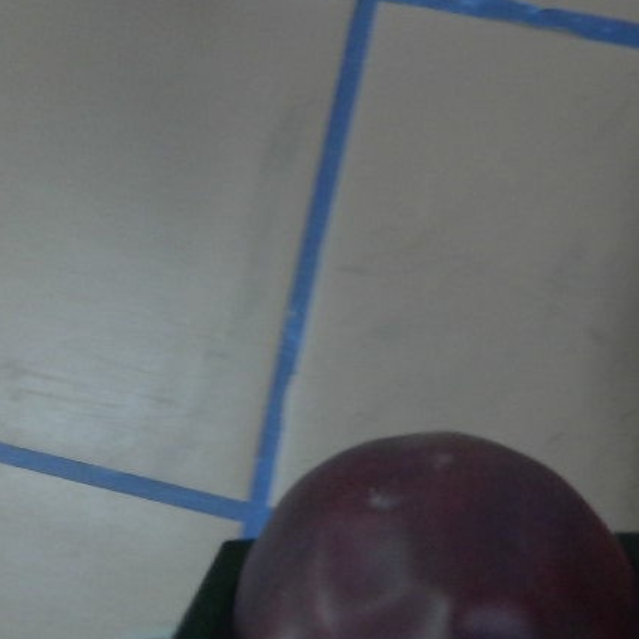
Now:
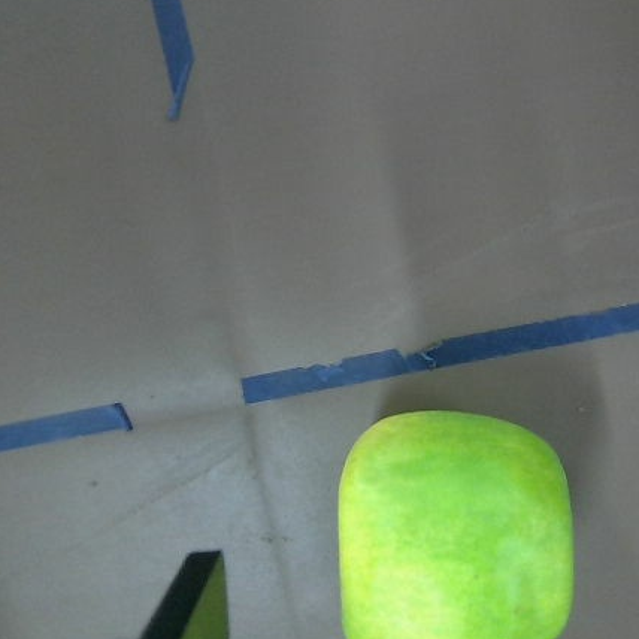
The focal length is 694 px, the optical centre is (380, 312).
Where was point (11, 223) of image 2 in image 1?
out of view
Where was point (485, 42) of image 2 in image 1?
[4, 233]
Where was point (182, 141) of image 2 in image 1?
out of view
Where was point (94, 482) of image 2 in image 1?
out of view
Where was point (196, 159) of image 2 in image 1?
out of view
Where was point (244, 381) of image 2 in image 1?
out of view
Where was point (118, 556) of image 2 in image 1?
out of view
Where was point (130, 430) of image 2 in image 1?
out of view
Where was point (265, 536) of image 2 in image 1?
out of view
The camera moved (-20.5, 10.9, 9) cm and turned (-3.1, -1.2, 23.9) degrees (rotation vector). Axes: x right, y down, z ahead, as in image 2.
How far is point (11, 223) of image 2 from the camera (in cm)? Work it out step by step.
In image 1: out of view, so can't triangulate
Estimated depth ≈ 25.0 cm
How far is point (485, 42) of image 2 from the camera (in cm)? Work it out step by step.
In image 1: (4, 233)
Lens distortion: small
Corrected for the turn = (4, 233) rotated by (3.1, 1.2, -23.9) degrees = (14, 352)
Parallax in x = 14 - 485 = -471 px
Pixels from centre = 14 - 380 = -366 px
Depth = (focal length * move right - pixels from centre * move ahead) / parallax = (694 * (-20.5) - (-366) * 9) / (-471) = (-14227 - (-3294)) / (-471) = -10933 / (-471) = 23.2 cm
